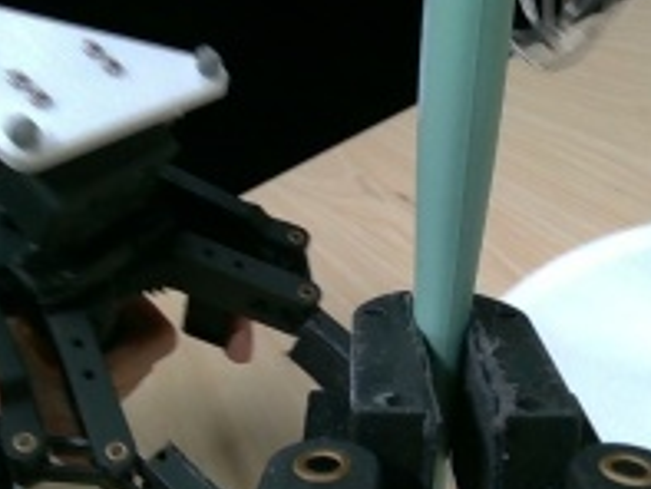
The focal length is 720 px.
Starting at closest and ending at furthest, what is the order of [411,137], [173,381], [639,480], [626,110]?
[639,480]
[173,381]
[626,110]
[411,137]

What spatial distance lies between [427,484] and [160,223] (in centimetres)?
17.4

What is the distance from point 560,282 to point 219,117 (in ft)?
2.92

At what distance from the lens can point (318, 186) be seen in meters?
0.51

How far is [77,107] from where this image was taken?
0.19 metres

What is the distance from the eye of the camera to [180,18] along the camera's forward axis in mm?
1066

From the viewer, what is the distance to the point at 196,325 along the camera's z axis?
27.2 cm

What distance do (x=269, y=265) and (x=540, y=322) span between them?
5.28 inches

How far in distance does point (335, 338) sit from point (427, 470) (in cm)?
15.1

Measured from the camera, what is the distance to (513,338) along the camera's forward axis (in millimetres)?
88

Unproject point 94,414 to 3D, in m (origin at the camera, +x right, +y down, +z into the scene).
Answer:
(-0.061, 0.046, 0.191)

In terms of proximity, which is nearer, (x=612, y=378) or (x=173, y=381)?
(x=612, y=378)

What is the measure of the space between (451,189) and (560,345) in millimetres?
229

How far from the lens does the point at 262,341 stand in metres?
0.38

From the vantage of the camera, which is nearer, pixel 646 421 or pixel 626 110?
pixel 646 421

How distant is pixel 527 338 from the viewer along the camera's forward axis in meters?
0.09

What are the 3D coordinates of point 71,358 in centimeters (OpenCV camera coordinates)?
(-7.0, 3.2, 20.0)

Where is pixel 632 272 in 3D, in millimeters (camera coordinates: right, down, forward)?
(136, 12, 309)

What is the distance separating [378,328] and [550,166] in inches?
14.12

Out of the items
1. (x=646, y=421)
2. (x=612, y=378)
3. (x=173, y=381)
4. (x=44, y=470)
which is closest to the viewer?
(x=44, y=470)

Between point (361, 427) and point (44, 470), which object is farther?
point (44, 470)

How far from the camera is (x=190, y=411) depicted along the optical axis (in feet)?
1.15

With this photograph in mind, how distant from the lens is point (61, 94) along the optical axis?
188 millimetres
